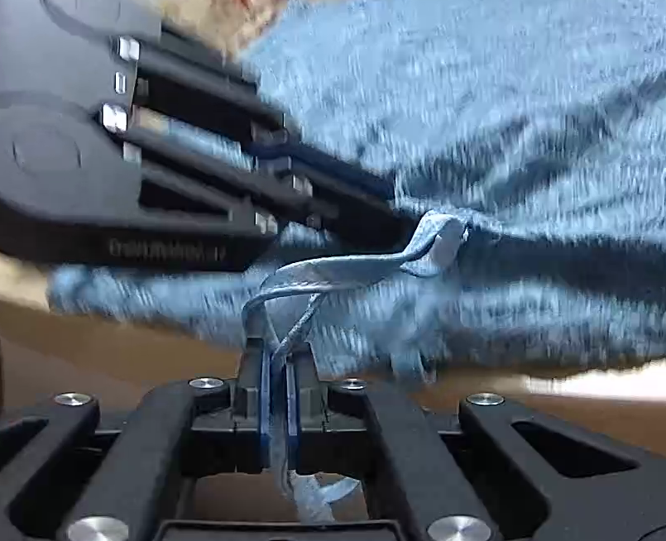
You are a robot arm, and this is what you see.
Find the distance between the garment seen at (536, 129) and pixel (291, 194). Answer: 117 millimeters.
between pixel (164, 294) and pixel (285, 80) which is further from camera Answer: Pixel (285, 80).
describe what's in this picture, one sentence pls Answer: Two black robot grippers are working at a light blue fabric strap, with a crumpled, textured blue cloth behind them.
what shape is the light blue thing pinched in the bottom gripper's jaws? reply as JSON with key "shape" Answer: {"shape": "long thin strip, curved and twisted"}
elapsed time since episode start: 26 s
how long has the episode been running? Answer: It's been running for 26 s.
